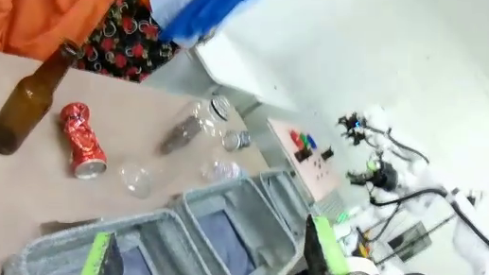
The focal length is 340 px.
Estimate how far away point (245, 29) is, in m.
2.873
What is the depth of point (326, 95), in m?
3.562
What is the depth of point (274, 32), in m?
3.099
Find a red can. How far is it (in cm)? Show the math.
Position in the image: (80, 139)
Endpoints: (74, 103), (92, 177)
Apparent span = sqrt((92 - 74)**2 + (177 - 103)**2) = 76 px
Real span ~ 12.4 cm
Depth = focal length * real span / apparent span = 340 * 12.4 / 76 = 55.5 cm
